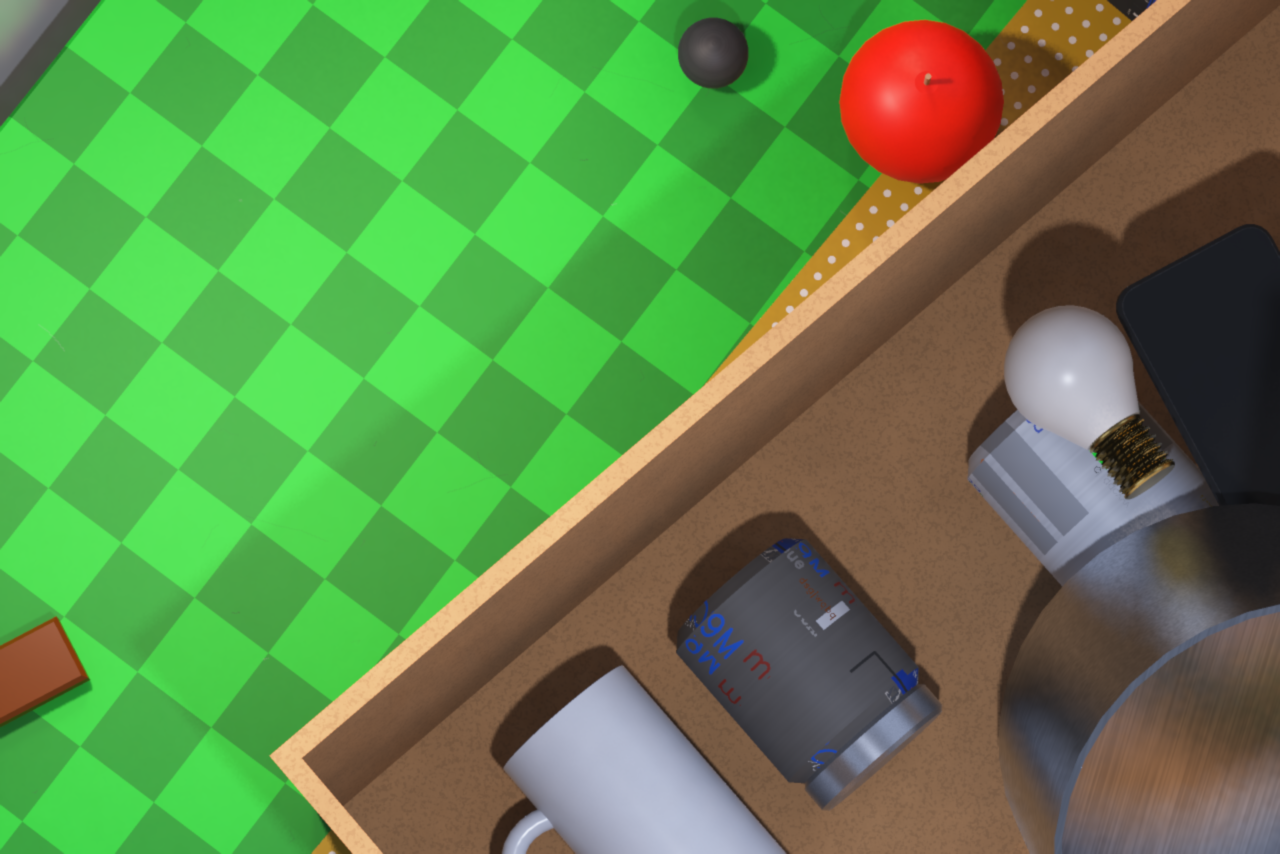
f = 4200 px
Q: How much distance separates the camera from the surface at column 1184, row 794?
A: around 1.74 m
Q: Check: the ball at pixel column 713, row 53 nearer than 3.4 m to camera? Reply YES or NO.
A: YES
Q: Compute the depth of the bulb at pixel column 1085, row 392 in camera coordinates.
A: around 1.69 m
